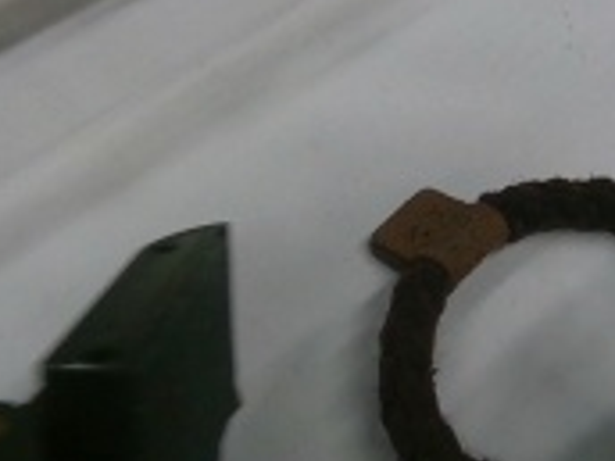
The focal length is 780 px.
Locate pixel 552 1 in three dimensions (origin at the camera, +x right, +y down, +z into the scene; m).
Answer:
(0.049, -0.046, 0.153)

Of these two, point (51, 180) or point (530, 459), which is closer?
point (530, 459)

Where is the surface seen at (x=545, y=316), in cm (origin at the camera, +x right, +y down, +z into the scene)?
(3.8, 1.4, 12.0)

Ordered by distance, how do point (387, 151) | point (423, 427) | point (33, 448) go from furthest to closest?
1. point (387, 151)
2. point (423, 427)
3. point (33, 448)

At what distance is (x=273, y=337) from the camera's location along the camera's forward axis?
0.398ft

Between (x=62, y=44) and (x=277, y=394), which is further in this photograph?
(x=62, y=44)

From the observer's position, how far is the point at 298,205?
0.133 m

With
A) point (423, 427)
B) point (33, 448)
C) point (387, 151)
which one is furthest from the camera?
point (387, 151)

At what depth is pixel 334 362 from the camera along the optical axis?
119mm

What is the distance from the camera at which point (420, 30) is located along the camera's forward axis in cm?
15.1

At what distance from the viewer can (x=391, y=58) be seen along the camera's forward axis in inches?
5.80

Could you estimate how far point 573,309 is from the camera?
4.74 inches

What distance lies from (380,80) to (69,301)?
0.220 feet

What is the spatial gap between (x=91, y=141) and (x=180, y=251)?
0.058 metres

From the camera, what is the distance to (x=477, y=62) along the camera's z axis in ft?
0.479

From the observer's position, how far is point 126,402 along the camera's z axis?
0.228 feet

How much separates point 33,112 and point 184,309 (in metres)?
0.079

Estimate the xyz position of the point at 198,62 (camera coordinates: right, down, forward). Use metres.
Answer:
(-0.020, -0.031, 0.149)

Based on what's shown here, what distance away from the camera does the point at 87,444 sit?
0.231ft

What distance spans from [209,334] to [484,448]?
47mm

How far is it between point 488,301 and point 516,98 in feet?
0.138

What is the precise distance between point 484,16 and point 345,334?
72 mm

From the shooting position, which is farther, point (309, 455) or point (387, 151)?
point (387, 151)
